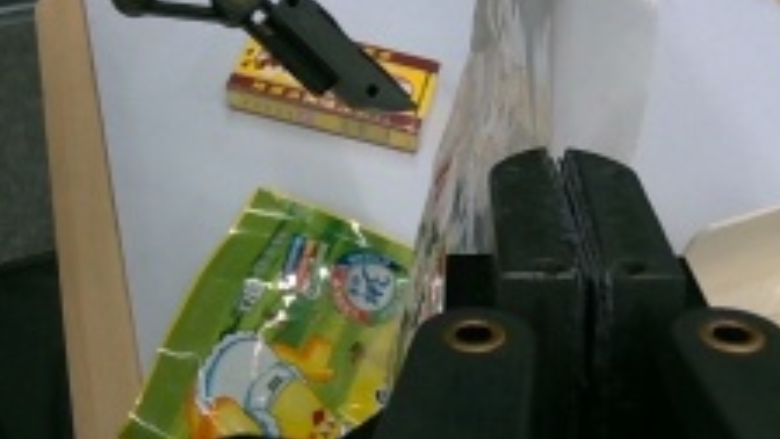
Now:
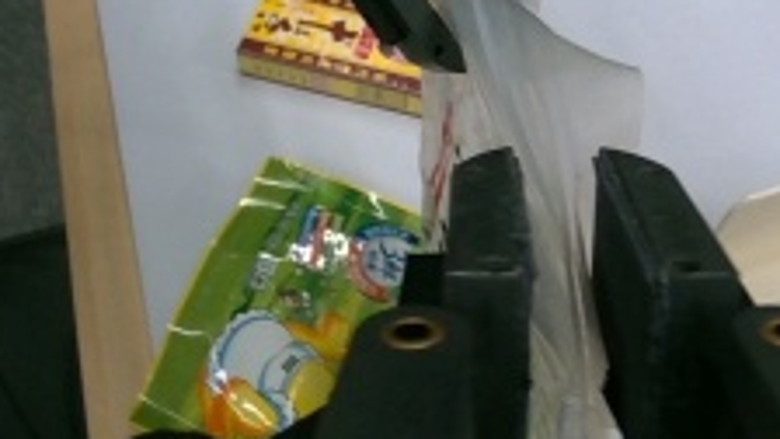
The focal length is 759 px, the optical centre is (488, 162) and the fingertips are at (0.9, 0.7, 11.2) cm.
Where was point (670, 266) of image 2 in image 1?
[615, 267]
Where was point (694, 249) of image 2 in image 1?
[643, 251]
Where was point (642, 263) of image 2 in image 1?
[591, 264]
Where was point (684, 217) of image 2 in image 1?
[638, 219]
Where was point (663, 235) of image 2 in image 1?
[614, 236]
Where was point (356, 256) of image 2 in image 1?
[339, 281]
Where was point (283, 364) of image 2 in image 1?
[269, 383]
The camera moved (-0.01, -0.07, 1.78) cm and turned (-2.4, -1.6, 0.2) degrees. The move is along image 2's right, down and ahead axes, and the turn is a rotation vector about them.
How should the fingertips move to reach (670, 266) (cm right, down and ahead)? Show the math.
Match in image 1: (615, 267)
Lens distortion: small
With the camera's turn undone = (615, 267) rotated by (2.4, 1.6, -0.2) degrees = (637, 235)
Shift in x = 637 - 670 = -33 px
Pixels from centre = 637 - 488 = 149 px
Depth = (focal length * move right - pixels from centre * move ahead) / shift = (759 * (-0.01) - 149 * 1.78) / (-33) = (-7.59 - 265.22) / (-33) = -272.81 / (-33) = 8.3 cm
Right of the camera = (x - centre x) * depth / focal length = (670 - 488) * 8.3 / 759 = 2.0 cm
Down from the camera = (y - centre y) * depth / focal length = (266 - 162) * 8.3 / 759 = 1.1 cm
From the fingertips = (right, down, depth) - fingertips = (2.0, 1.1, 8.3) - (0.9, 0.7, 11.2) = (1.1, 0.4, -2.9) cm
Would closing now pinch that exact spot? maybe
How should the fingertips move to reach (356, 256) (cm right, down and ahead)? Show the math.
Match in image 1: (339, 281)
Lens distortion: small
With the camera's turn undone = (339, 281) rotated by (2.4, 1.6, -0.2) degrees = (362, 249)
Shift in y = 249 - 256 = -7 px, too small to triangulate
Depth by eye ~ 36.9 cm
Right of the camera = (x - centre x) * depth / focal length = (356 - 488) * 36.9 / 759 = -6.4 cm
Down from the camera = (y - centre y) * depth / focal length = (256 - 162) * 36.9 / 759 = 4.6 cm
From the fingertips = (right, down, depth) - fingertips = (-6.4, 4.6, 36.9) - (0.9, 0.7, 11.2) = (-7.3, 3.9, 25.7) cm
Would closing now pinch that exact spot? no
